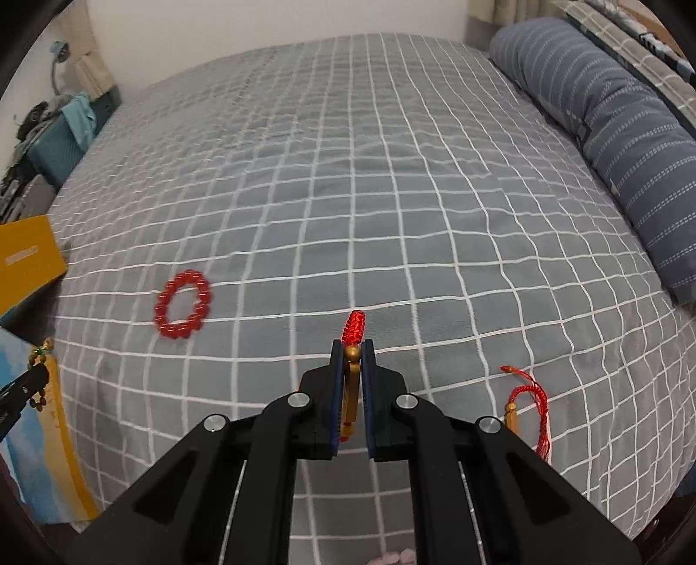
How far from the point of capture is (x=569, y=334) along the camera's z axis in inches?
7.43

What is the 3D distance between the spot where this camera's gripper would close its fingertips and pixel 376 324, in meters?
0.080

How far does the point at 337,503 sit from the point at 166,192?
0.450 metres

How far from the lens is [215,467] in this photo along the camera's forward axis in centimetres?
4.5

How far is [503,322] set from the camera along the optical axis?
0.661ft

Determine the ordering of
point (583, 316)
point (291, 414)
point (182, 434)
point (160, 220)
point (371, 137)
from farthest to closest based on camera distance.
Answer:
point (371, 137), point (160, 220), point (583, 316), point (182, 434), point (291, 414)

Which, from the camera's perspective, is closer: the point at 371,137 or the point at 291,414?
the point at 291,414

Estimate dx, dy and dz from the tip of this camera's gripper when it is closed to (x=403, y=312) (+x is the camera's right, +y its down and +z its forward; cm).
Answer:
(3.7, -1.3, 8.2)

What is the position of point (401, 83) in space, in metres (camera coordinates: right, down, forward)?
(0.107, -0.460, 0.486)

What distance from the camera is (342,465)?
6.14 inches

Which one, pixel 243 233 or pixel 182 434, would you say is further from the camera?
pixel 243 233

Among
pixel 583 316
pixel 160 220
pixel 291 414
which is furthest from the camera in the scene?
pixel 160 220

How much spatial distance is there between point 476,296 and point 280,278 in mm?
173

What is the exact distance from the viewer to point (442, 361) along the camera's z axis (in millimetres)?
191

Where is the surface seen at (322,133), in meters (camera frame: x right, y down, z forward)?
(-0.050, -0.237, 0.376)

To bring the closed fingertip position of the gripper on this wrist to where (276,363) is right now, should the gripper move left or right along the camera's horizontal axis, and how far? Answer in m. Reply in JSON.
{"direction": "left", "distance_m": 0.061}

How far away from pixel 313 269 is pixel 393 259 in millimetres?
71

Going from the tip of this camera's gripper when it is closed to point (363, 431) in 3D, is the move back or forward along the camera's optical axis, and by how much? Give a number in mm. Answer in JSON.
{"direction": "forward", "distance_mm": 38}

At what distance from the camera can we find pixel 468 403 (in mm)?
173

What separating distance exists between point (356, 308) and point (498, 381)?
5.16 inches

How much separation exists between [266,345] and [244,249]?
109 millimetres

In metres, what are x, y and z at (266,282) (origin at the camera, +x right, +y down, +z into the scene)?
(-0.079, -0.001, 0.232)

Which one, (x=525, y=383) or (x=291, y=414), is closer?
(x=291, y=414)

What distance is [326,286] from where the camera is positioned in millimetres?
227

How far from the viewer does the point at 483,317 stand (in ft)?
0.674

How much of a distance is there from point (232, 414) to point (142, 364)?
115mm

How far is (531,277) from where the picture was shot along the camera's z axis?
222 mm
